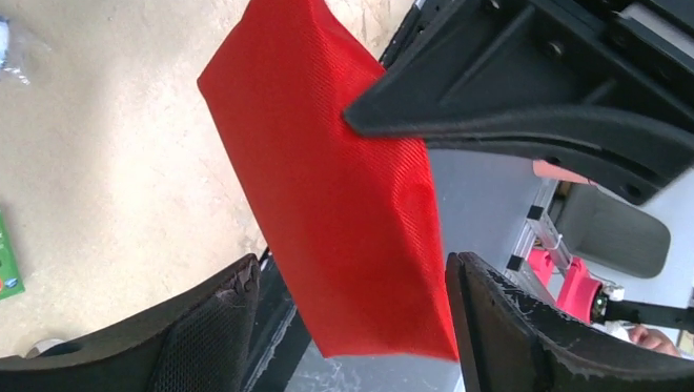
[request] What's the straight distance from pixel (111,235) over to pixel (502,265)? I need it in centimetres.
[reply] Roughly 67.5 centimetres
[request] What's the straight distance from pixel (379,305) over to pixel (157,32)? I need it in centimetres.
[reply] Roughly 28.4 centimetres
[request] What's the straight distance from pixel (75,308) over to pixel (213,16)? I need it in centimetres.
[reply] Roughly 25.0 centimetres
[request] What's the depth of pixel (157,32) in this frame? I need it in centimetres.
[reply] Roughly 35.1 centimetres
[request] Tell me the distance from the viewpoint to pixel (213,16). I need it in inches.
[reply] Roughly 14.9 inches
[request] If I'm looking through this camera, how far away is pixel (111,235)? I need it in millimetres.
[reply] Roughly 358 millimetres
